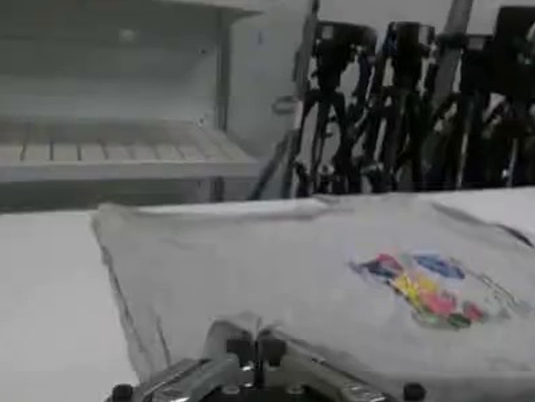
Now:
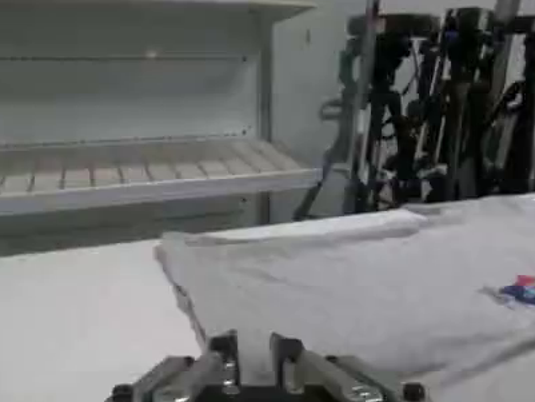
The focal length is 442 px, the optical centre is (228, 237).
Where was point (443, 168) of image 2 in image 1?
[380, 167]
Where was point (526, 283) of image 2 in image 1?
[383, 261]
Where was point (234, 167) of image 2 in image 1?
[187, 152]
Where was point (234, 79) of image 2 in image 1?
[194, 69]
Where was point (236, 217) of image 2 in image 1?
[187, 198]
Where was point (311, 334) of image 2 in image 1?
[201, 287]
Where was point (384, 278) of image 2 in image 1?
[275, 251]
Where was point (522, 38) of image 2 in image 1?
[459, 54]
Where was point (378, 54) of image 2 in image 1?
[323, 58]
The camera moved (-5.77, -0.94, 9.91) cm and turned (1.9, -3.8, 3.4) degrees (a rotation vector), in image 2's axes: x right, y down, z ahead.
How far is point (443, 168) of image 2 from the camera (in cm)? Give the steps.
In image 1: (380, 167)
Lens distortion: small
Without the rotation = (380, 167) rotated by (-1.9, 3.8, -3.4) degrees = (409, 170)
Shift in x = 409 - 443 = -34 px
Pixels from centre = 409 - 228 = 181 px
Depth = (focal length * move right - pixels from centre * move ahead) / shift = (442 * (-5.77) - 181 * 9.91) / (-34) = (-2550.34 - 1793.71) / (-34) = -4344.05 / (-34) = 127.8 cm
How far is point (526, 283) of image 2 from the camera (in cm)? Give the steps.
In image 1: (383, 261)
Lens distortion: small
Without the rotation = (383, 261) rotated by (-1.9, 3.8, -3.4) degrees = (419, 266)
Shift in x = 419 - 526 = -107 px
Pixels from centre = 419 - 228 = 191 px
Depth = (focal length * move right - pixels from centre * move ahead) / shift = (442 * (-5.77) - 191 * 9.91) / (-107) = (-2550.34 - 1892.81) / (-107) = -4443.15 / (-107) = 41.5 cm
